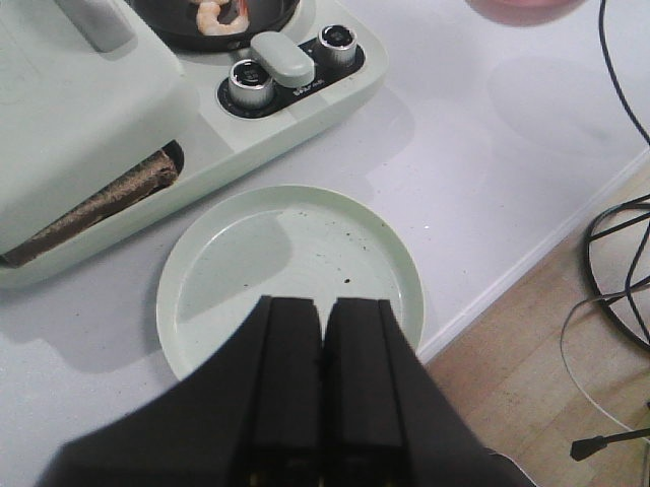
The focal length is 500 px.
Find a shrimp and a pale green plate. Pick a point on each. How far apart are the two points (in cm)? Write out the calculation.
Shrimp: at (208, 25), depth ~ 41.7 cm
Pale green plate: at (278, 240), depth ~ 38.5 cm
Offset across the image ~ 18.8 cm
Depth offset = 41.7 - 38.5 = 3.2 cm
Distance = sqrt(offset across the image**2 + depth offset**2) = sqrt(18.8**2 + 3.2**2) = 19.1 cm
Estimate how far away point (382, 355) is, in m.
0.092
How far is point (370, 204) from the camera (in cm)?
42.0
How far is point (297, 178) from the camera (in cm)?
42.5
